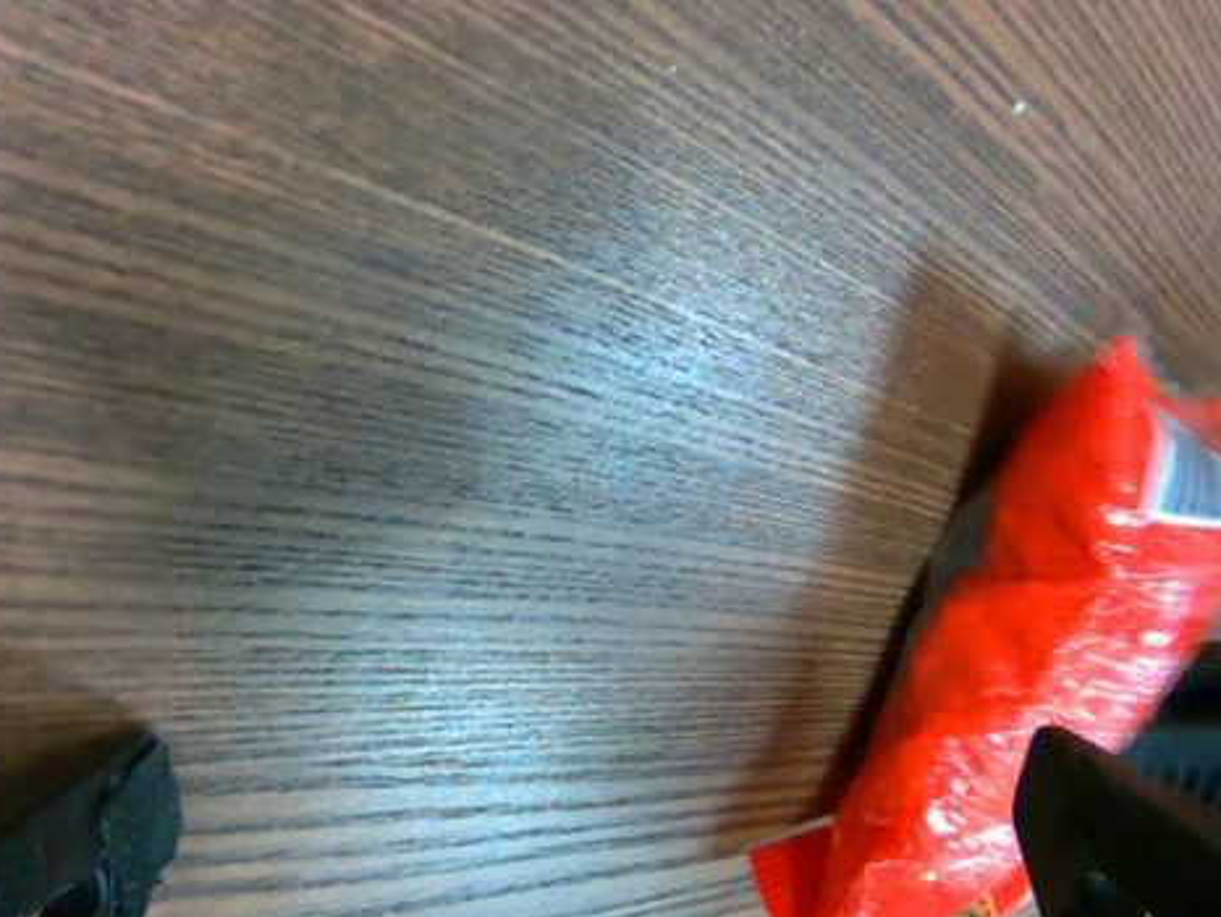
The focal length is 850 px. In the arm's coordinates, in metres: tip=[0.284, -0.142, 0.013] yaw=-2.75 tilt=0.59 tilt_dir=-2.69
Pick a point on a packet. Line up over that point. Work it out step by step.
Packet: at (1054, 653)
Where the gripper would land: (465, 641)
Gap right in the picture ≈ 0.108 m
Gap up in the picture ≈ -0.027 m
Picture right, in the arm's axes = (cos(yaw), sin(yaw)) = (cos(-2.75), sin(-2.75)) = (-0.924, -0.382)
Picture up, in the arm's axes = (-sin(yaw), cos(yaw)) = (0.382, -0.924)
Move = gap right × picture right + gap up × picture up = 0.108 × (-0.924, -0.382) + (-0.027) × (0.382, -0.924) = (-0.110, -0.016) m
Goal = tip + move = (0.284, -0.142) + (-0.110, -0.016) = (0.174, -0.158) m
Distance to move = √((-0.110)² + (-0.016)²) = 0.111 m
Already lined up (within 0.02 m)? 0.111 ≥ 0.02, so no
